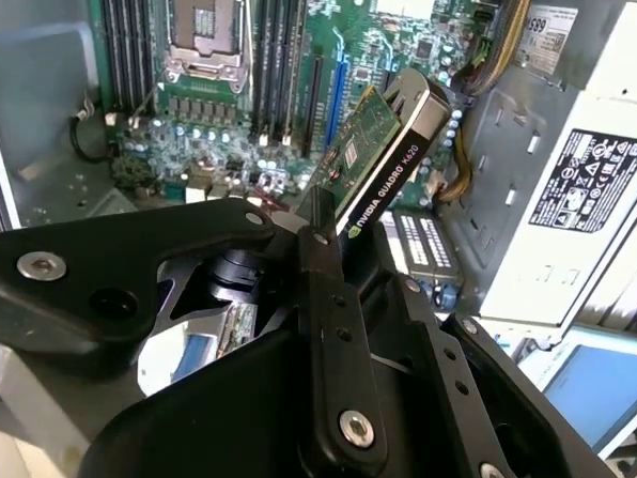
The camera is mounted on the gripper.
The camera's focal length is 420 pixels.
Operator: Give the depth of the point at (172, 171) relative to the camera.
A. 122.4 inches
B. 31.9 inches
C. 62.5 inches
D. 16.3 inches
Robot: D
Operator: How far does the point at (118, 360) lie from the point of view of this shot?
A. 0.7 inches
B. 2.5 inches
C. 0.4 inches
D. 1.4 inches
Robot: B
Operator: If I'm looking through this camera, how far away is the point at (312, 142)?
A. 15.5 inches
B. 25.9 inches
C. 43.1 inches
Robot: A
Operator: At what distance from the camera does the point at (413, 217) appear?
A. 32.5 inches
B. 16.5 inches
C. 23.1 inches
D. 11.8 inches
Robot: B
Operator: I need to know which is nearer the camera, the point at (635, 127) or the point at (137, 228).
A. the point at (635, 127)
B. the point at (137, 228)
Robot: B
